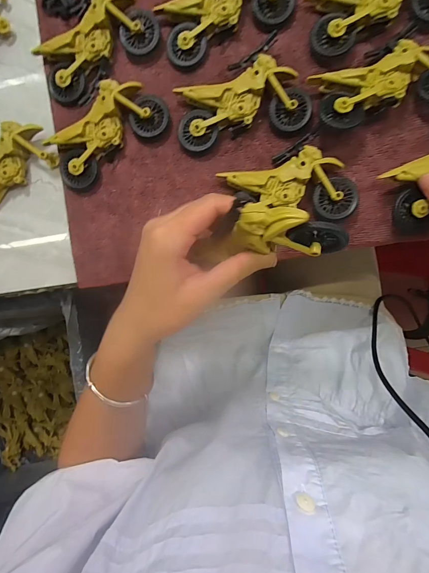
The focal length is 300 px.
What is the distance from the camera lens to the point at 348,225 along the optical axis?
274 millimetres

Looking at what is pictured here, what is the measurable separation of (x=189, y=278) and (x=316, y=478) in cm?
15.7

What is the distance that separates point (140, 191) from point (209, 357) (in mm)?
244

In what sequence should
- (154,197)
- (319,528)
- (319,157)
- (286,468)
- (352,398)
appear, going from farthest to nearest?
(352,398)
(154,197)
(319,157)
(286,468)
(319,528)

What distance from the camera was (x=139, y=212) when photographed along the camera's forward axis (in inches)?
11.37

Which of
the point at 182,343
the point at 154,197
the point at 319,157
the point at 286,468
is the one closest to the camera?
the point at 286,468

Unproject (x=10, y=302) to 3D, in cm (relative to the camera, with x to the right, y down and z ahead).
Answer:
(-27.3, 2.1, 39.4)

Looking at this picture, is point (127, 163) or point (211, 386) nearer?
point (127, 163)

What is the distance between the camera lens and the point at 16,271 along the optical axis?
307 millimetres

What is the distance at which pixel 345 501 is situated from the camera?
0.189m

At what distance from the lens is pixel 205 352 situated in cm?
42.8

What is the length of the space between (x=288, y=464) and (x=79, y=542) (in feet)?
0.457

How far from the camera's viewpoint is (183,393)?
406 mm

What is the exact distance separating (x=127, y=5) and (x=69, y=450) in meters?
0.398

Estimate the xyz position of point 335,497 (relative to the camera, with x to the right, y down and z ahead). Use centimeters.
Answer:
(7.5, 13.0, 19.2)

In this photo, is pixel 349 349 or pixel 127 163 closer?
pixel 127 163

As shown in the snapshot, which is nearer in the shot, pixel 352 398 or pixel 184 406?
pixel 352 398

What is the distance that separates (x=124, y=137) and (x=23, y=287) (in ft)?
0.615

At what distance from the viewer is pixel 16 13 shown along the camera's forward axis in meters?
0.290

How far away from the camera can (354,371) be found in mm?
373

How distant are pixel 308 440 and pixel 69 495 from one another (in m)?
0.193

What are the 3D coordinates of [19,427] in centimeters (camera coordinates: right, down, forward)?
(-46.6, 33.6, 71.2)

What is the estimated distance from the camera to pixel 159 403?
40.5cm
